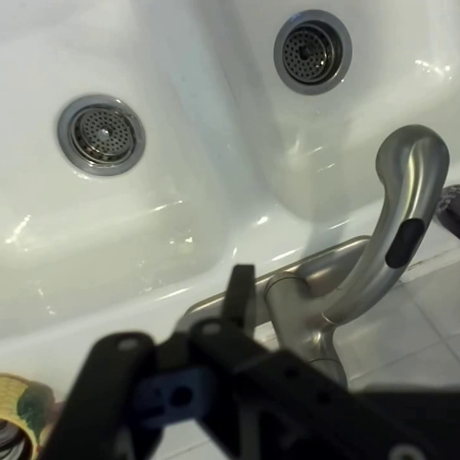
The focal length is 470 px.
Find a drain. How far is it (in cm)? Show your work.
Location: (314, 46)
Edges: (275, 52), (351, 52)
Apparent size = 351 − 275 = 76 px
Physical size ≈ 11.2 cm
Distance = focal length × physical size ÷ apparent size = 470 × 11.2 ÷ 76 = 69.3 cm
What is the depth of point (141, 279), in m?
0.58
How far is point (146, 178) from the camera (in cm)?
69.0
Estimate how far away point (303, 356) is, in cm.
43.7
